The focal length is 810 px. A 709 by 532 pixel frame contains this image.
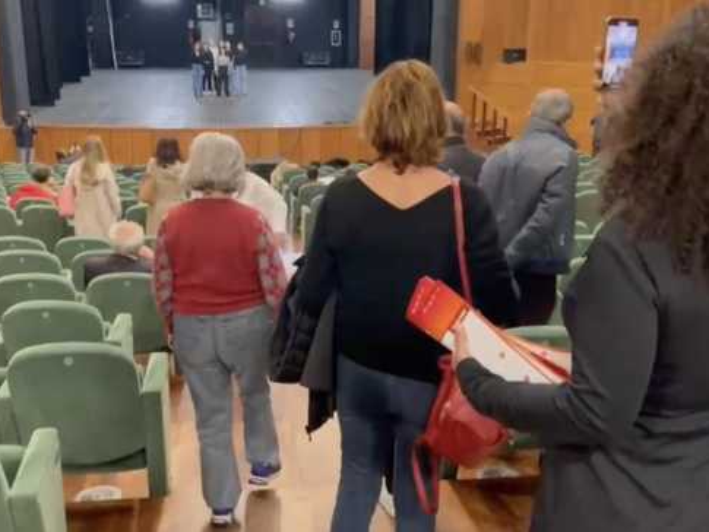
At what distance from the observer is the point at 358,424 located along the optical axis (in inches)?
83.7

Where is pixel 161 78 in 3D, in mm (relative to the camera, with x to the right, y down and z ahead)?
(-5882, -5727, 24507)

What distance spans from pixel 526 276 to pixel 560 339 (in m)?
0.90

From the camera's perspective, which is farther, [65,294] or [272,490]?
[65,294]

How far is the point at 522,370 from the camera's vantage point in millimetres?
1491

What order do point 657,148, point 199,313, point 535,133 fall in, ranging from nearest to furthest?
1. point 657,148
2. point 199,313
3. point 535,133

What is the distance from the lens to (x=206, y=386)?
269cm

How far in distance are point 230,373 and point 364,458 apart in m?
0.76

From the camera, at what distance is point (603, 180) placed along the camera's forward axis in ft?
4.13

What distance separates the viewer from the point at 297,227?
773cm

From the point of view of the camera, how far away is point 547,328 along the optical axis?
8.98ft

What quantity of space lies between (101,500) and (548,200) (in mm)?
2120

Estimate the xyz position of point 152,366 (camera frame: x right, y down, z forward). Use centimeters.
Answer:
(-72, 36, 285)

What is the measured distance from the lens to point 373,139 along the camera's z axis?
1983 millimetres

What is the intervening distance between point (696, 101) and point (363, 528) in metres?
1.47

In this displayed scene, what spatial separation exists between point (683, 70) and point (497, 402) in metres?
0.60

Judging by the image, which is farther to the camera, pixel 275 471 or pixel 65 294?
pixel 65 294

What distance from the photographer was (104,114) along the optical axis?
16175mm

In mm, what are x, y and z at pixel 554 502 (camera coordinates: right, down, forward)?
(339, 400, 1390)

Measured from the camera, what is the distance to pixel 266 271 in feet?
8.60

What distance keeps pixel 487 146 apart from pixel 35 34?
10.9 m

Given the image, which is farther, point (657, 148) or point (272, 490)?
point (272, 490)

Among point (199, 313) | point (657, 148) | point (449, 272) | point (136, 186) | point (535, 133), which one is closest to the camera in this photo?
point (657, 148)
